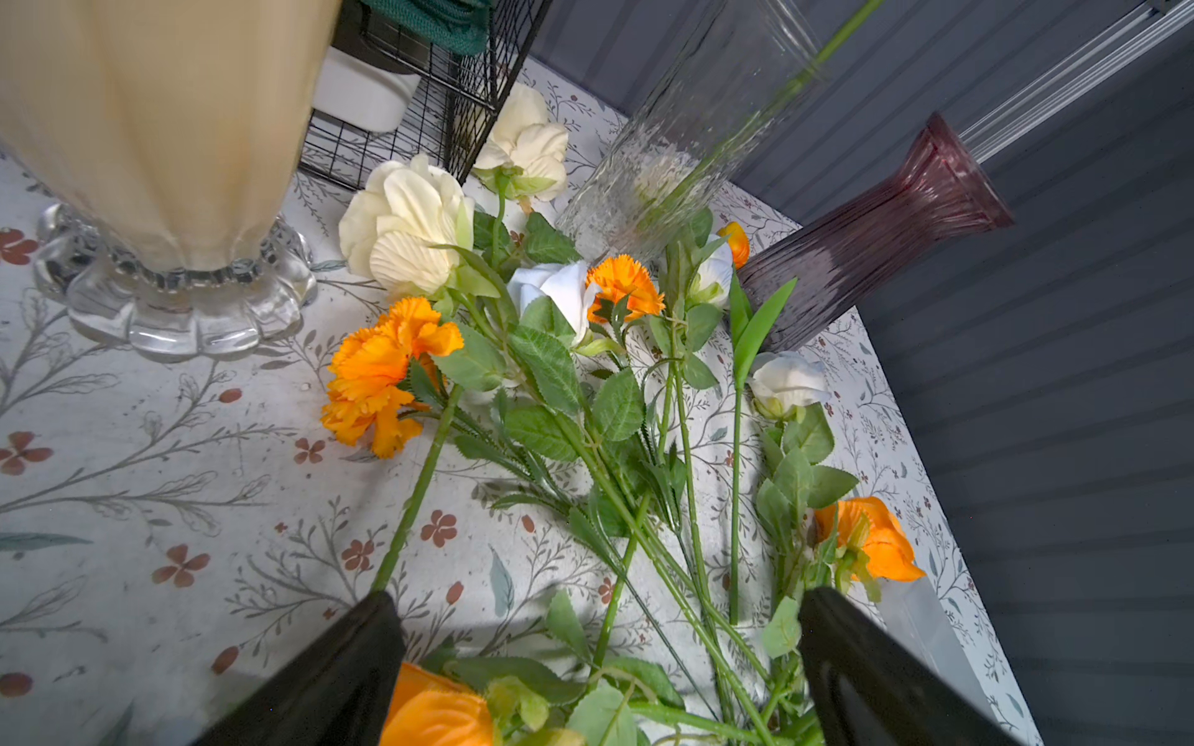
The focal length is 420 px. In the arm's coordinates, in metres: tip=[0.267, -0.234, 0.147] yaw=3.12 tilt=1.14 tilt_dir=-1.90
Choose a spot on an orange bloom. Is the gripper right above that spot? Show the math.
Orange bloom: at (433, 711)
Where the gripper would land: (435, 635)
Error right in the image ~ -0.012 m
Error up in the image ~ -0.021 m
Image right, in the arm's axes = (cos(yaw), sin(yaw)) = (cos(3.12), sin(3.12)) = (-1.000, 0.022)
Image up, in the arm's axes = (-sin(yaw), cos(yaw)) = (-0.022, -1.000)
Move = error right * image right + error up * image up = -0.012 * (-1.000, 0.022) + (-0.021) * (-0.022, -1.000) = (0.012, 0.021) m
Target = tip + move = (0.267, -0.234) + (0.012, 0.021) = (0.279, -0.213) m
Length of the move = sqrt(0.012**2 + 0.021**2) = 0.024 m
Lined up (within 0.02 m)? 0.024 >= 0.02, so no
